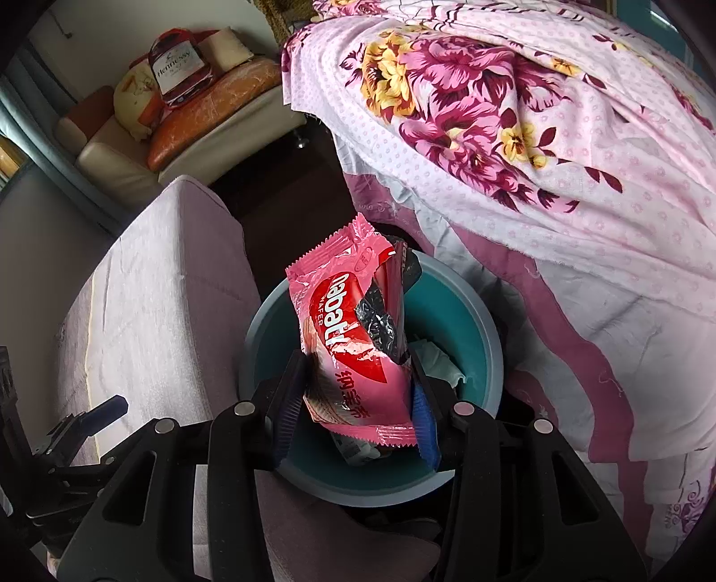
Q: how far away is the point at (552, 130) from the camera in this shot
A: Its depth is about 12.0 cm.
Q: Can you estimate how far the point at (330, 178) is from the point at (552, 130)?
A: It comes to 96.6 cm.
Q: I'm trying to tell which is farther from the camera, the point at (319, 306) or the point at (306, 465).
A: The point at (306, 465), it's more distant.
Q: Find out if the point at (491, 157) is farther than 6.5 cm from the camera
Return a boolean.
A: True
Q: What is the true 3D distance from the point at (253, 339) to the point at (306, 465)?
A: I get 13.0 cm.
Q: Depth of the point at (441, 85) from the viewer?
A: Around 17.5 cm.
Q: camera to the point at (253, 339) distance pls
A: Somewhere near 24.9 cm.
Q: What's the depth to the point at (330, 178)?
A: It's roughly 100.4 cm from the lens.
